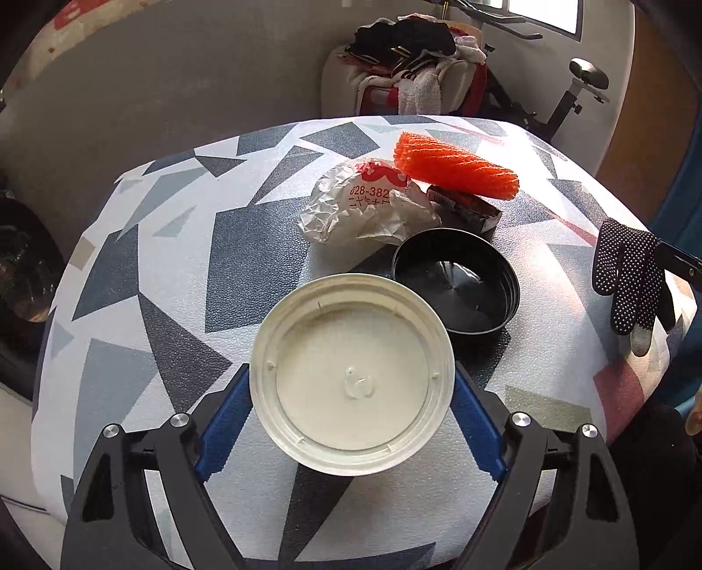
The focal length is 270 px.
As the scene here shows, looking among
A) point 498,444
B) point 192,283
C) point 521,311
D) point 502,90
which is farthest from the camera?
point 502,90

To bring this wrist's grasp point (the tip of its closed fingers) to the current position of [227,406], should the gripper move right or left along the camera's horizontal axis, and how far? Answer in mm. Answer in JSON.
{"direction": "left", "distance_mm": 43}

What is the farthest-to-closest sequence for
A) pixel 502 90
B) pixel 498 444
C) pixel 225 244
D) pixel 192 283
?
pixel 502 90, pixel 225 244, pixel 192 283, pixel 498 444

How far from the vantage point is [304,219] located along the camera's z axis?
19.1cm

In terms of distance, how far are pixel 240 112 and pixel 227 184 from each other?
2.760 feet

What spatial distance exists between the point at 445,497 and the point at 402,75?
1122mm

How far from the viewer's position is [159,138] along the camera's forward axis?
2.228 feet

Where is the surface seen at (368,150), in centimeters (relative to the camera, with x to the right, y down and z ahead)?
(2.6, -19.2, 32.9)

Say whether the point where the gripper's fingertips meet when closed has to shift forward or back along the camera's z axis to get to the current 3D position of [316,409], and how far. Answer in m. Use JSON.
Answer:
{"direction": "back", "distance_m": 0.023}

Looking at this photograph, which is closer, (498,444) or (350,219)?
(498,444)

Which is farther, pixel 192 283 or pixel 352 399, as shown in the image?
pixel 192 283

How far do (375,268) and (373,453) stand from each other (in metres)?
0.136

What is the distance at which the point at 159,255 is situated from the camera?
220mm

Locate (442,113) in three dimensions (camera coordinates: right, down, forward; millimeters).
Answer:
(341, -651, 788)

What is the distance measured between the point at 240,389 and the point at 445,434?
11.0 centimetres

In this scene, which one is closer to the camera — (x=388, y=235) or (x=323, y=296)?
(x=323, y=296)

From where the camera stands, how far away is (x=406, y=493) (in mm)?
111

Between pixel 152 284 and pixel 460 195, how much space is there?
11.43 inches

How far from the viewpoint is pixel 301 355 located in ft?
0.405

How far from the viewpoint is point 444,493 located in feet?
0.357

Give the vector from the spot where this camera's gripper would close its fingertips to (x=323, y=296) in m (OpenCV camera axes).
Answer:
(-0.012, -0.033, 0.000)

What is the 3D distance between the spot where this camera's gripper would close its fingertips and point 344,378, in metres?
0.014

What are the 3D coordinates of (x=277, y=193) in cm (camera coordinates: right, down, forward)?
(-7.6, -10.5, 26.8)

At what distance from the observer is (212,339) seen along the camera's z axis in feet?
0.549

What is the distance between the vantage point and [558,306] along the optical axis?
0.174m

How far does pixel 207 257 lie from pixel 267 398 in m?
0.163

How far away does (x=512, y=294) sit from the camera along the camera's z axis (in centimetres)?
16.6
